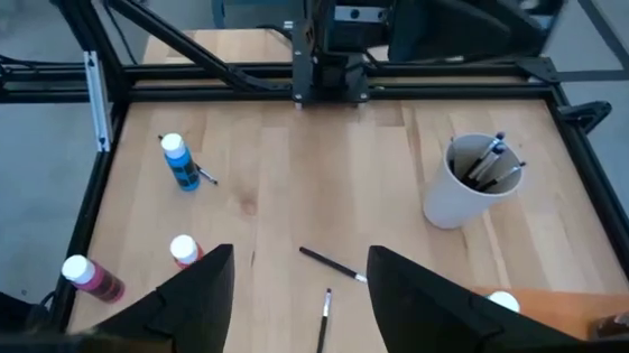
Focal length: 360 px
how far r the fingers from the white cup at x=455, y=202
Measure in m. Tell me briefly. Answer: 0.384 meters, roughly.
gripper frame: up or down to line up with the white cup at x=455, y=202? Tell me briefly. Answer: The gripper should go down.
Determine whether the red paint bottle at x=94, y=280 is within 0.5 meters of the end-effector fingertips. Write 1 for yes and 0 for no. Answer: 1
